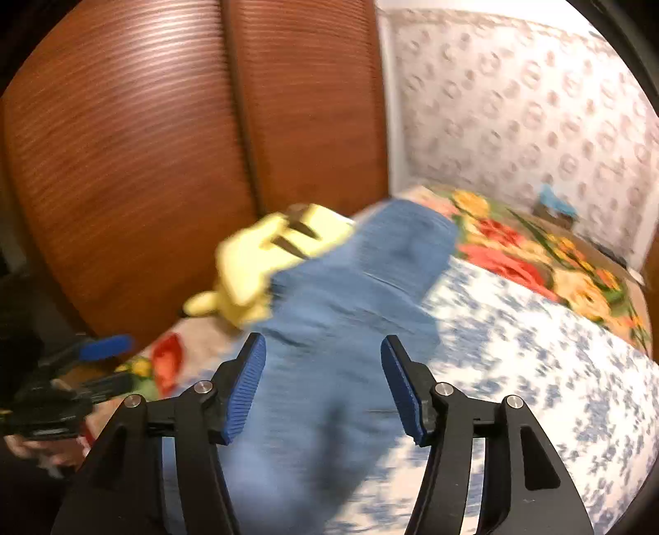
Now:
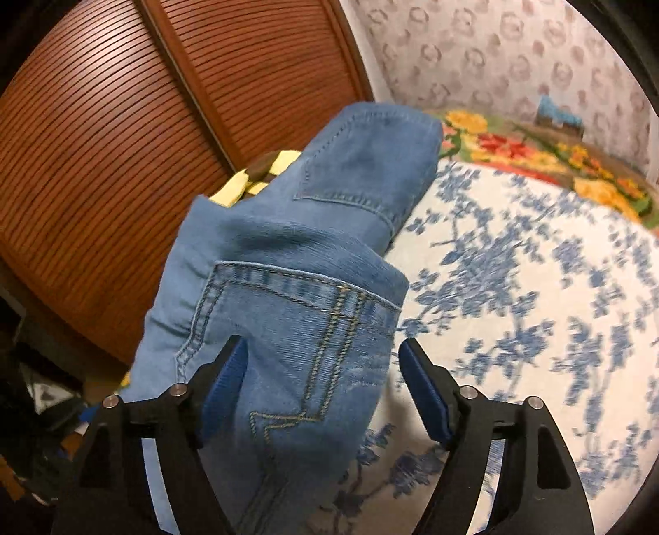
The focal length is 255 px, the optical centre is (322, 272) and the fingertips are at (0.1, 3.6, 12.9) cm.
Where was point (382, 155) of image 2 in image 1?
[419, 253]
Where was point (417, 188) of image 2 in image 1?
[433, 278]
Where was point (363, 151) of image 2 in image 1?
[406, 246]
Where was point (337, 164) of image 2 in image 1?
[384, 250]
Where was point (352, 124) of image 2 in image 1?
[397, 217]
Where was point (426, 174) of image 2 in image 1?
[441, 269]
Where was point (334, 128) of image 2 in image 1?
[382, 216]
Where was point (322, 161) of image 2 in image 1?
[373, 243]
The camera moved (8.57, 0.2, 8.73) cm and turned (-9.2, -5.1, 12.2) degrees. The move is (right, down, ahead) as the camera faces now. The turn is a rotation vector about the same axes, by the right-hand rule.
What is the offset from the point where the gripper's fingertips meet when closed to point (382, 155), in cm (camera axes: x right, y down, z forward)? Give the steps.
Same point in image 1: (419, 253)
Lens distortion: small
Corrected for the turn = (419, 253) rotated by (9.2, 5.1, -12.2) degrees = (438, 185)
Shift in x = 438 - 382 = 56 px
Pixels from centre = 438 - 322 = 116 px
Depth = (focal length · move right - pixels from centre · move ahead) / shift = (255 · 8.57 - 116 · 8.73) / 56 = (2185.35 - 1012.68) / 56 = 1172.67 / 56 = 20.9 cm
Right of the camera ≈ 5.4 cm
Down from the camera ≈ -10.6 cm
Offset = (right, down, depth) - fingertips = (5.4, -10.6, 20.9) - (0.1, 3.6, 12.9) = (5.3, -14.2, 8.0) cm
Between the fingers? no
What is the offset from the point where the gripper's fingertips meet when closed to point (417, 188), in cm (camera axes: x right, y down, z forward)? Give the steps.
Same point in image 1: (433, 278)
Lens distortion: too large to triangulate
Estimated depth ≈ 20.4 cm
Right of the camera ≈ 8.3 cm
Down from the camera ≈ -7.4 cm
Offset = (right, down, depth) - fingertips = (8.3, -7.4, 20.4) - (0.1, 3.6, 12.9) = (8.2, -11.0, 7.5) cm
Between the fingers? no
